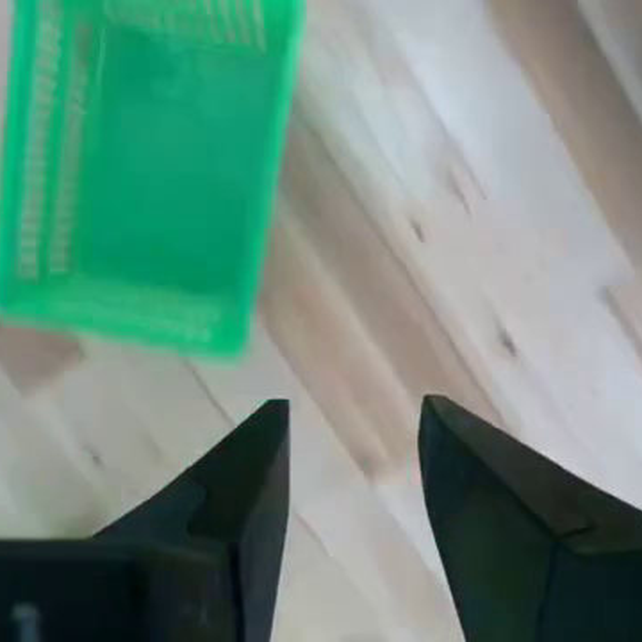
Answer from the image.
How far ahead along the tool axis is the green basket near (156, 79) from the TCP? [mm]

I'd say 204 mm.

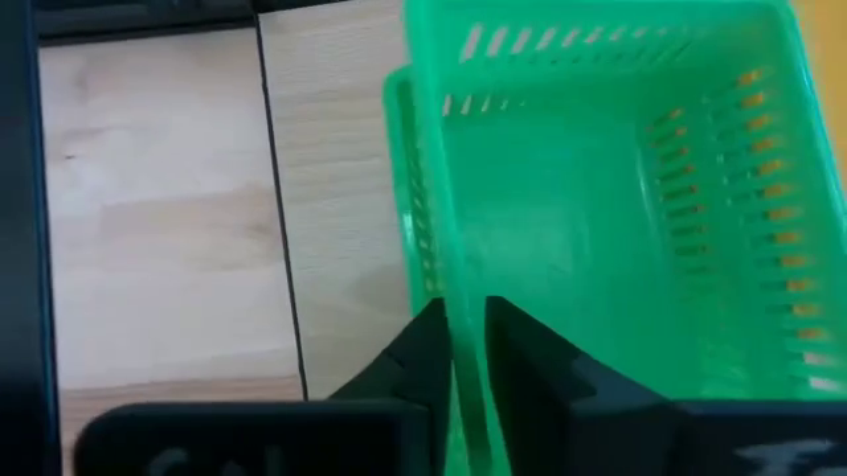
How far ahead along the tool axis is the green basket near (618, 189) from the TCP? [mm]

I'd say 93 mm.

